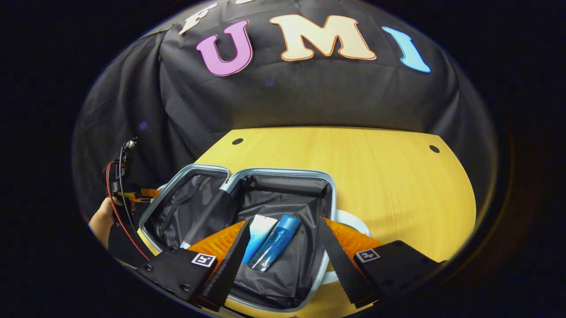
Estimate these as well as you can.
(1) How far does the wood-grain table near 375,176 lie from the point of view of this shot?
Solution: ~335 mm
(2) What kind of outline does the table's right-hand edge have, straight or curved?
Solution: Curved
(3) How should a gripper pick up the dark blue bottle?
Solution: Close the fingers gently around its sides and lift it straight up.
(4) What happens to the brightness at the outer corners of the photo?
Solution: They fade to black
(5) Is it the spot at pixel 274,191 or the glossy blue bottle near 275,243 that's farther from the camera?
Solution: The spot at pixel 274,191
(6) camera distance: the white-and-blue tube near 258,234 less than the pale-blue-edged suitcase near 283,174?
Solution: Yes
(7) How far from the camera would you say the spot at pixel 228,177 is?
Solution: ~308 mm
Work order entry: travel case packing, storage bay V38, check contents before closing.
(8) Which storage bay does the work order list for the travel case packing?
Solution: Bay V38
